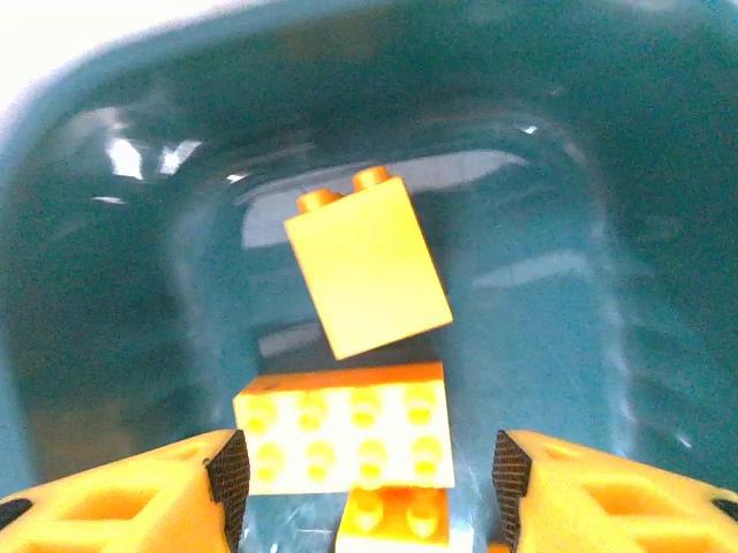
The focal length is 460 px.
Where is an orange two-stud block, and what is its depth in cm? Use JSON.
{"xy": [367, 271], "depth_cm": 11.5}
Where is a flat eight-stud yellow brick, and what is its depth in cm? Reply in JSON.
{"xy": [344, 432], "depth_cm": 13.3}
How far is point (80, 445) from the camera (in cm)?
11.1
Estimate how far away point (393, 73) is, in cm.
10.2
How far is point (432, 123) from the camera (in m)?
0.131
